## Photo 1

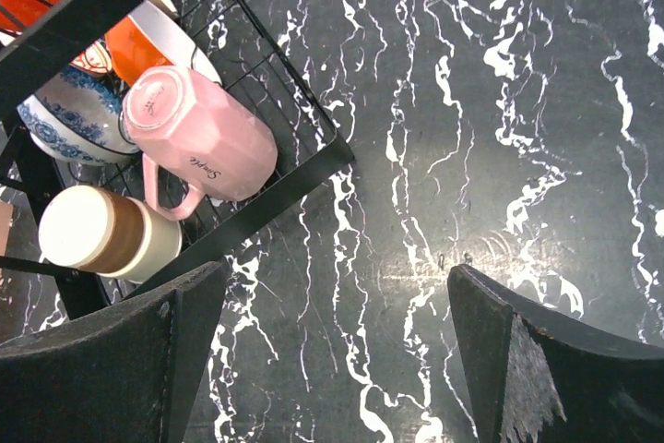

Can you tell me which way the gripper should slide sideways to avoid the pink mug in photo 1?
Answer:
Right.
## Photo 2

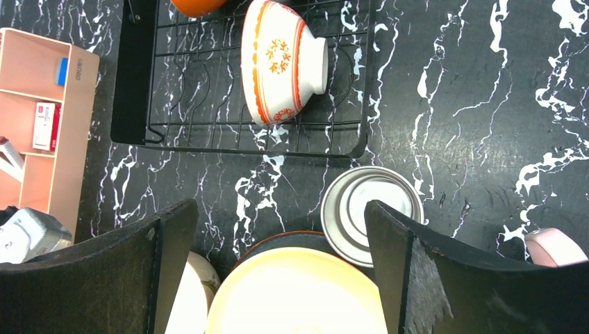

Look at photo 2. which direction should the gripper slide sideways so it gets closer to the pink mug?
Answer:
Right.
